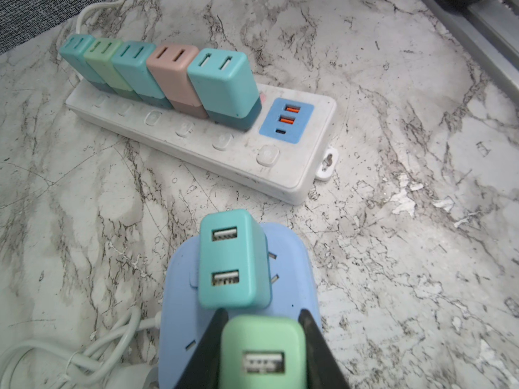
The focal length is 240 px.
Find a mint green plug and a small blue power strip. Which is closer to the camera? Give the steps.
Mint green plug: pixel (260, 359), depth ≈ 6.6 cm
Small blue power strip: pixel (296, 263), depth ≈ 11.6 cm
Comparison: 6.6 < 11.6
Answer: mint green plug
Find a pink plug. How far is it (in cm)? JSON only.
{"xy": [172, 67], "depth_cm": 16.5}
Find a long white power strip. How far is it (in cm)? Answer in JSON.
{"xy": [241, 151], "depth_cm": 17.9}
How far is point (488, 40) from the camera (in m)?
0.199
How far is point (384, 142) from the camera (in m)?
0.185
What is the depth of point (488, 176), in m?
0.158
